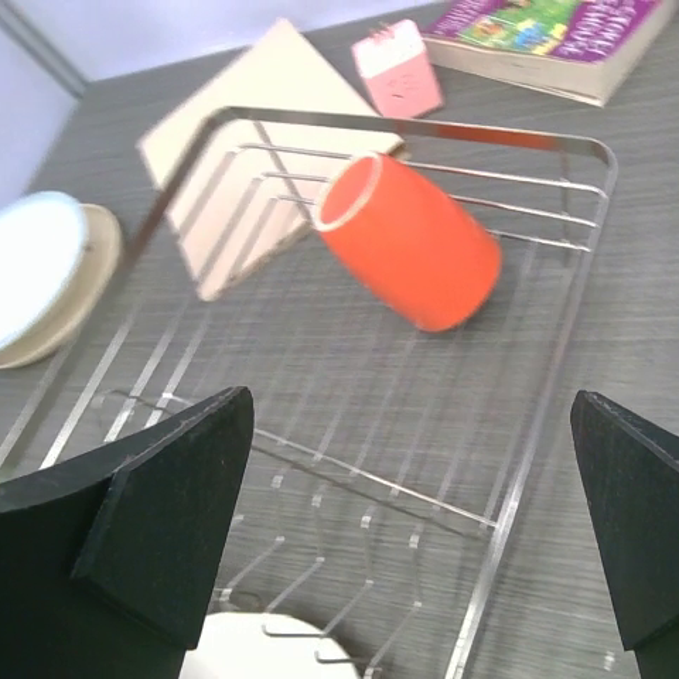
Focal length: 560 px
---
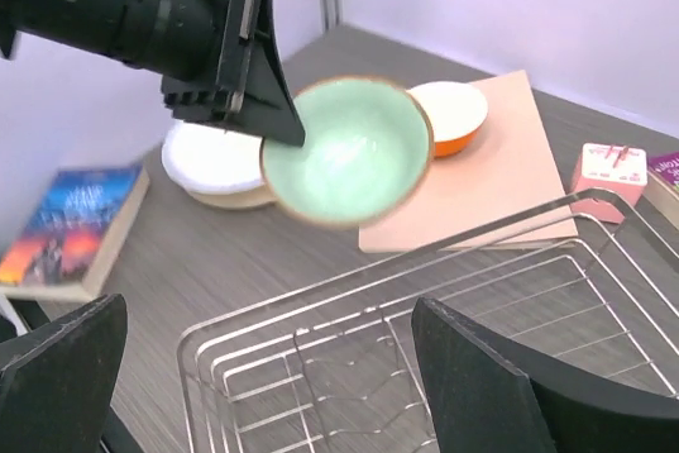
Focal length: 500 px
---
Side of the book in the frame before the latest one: right.
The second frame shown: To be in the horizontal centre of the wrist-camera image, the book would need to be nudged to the right.
